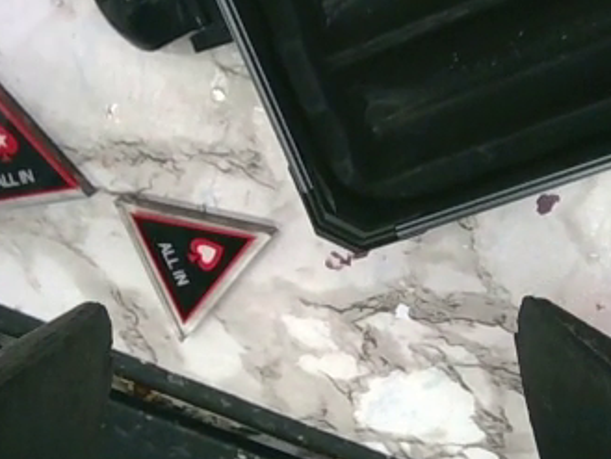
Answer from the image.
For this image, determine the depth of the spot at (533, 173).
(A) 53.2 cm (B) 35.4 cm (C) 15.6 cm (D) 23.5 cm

(D) 23.5 cm

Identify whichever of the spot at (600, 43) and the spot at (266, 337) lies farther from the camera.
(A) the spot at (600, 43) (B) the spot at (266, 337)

(B) the spot at (266, 337)

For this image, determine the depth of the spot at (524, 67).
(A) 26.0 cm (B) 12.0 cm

(A) 26.0 cm

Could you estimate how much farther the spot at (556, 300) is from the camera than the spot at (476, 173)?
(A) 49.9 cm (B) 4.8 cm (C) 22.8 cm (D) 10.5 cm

(B) 4.8 cm

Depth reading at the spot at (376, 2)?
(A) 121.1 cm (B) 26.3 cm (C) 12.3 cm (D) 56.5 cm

(B) 26.3 cm

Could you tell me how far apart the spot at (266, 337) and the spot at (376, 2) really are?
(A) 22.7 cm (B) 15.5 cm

(B) 15.5 cm

